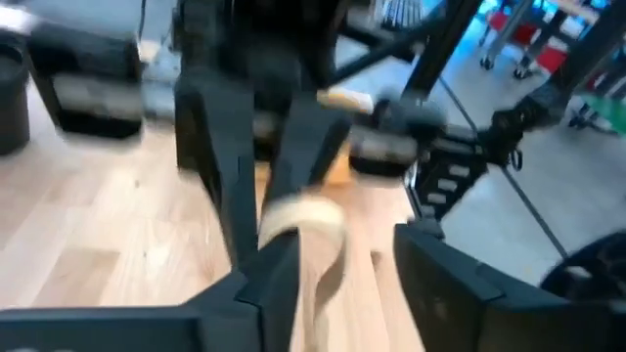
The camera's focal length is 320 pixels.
- Length of the straight line joining the spot at (199, 110) and the spot at (572, 193)?
1: 317 cm
2: 578 cm
3: 1052 cm
- 1
- Find the depth of the spot at (299, 131).
1: 14 cm
2: 25 cm
- 1
- The spot at (572, 193) — depth?
1: 250 cm
2: 547 cm
- 1
